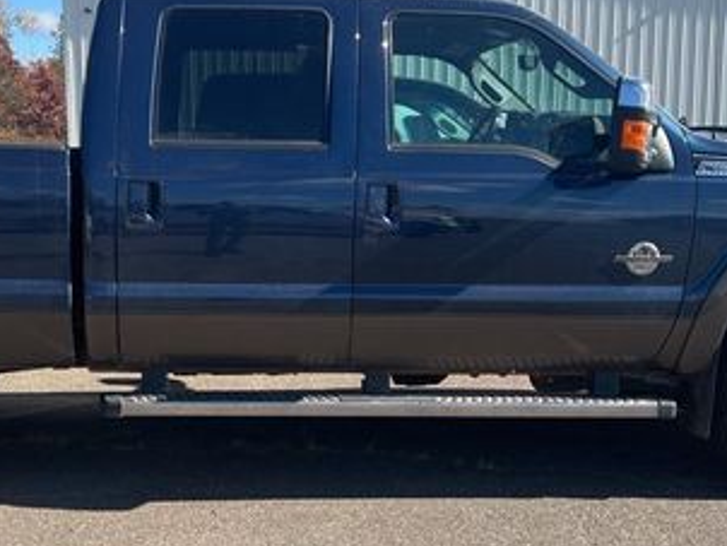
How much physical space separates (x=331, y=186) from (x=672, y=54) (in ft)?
49.2

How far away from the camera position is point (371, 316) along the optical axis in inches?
187

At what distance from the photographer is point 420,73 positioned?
4.92 metres

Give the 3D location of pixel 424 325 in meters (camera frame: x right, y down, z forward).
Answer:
(0.25, 0.22, 4.80)

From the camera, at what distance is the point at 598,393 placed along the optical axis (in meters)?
5.13

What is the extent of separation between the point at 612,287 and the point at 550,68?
0.95 m

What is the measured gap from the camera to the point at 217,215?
15.1ft

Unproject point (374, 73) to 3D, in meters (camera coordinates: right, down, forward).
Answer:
(0.04, -0.82, 4.81)

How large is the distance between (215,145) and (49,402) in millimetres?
2778

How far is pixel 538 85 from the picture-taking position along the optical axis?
194 inches

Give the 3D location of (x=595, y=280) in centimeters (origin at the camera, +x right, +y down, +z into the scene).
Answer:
(94, 3, 482)

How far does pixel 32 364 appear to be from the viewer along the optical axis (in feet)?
15.5

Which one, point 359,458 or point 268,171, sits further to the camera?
point 359,458

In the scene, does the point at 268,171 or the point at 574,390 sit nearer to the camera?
the point at 268,171

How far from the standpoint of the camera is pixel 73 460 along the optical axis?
5499 mm

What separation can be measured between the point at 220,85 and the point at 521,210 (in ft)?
4.37

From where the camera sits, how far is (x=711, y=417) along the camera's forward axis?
5143mm

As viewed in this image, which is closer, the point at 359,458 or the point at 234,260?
the point at 234,260

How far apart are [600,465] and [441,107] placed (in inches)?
77.0

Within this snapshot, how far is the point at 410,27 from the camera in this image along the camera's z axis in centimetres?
492

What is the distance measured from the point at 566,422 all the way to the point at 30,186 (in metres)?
3.40
